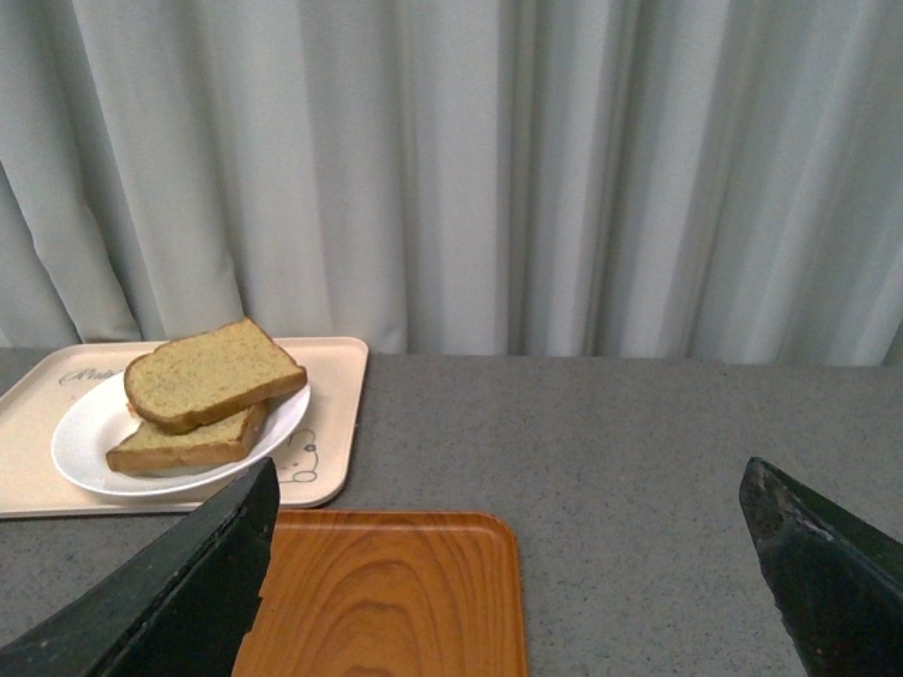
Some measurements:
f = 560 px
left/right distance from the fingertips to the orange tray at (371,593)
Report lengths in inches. left 2.6 inches
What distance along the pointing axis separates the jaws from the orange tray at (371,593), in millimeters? about 179 millimeters
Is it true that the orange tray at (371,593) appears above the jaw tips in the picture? no
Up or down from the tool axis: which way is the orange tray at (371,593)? down
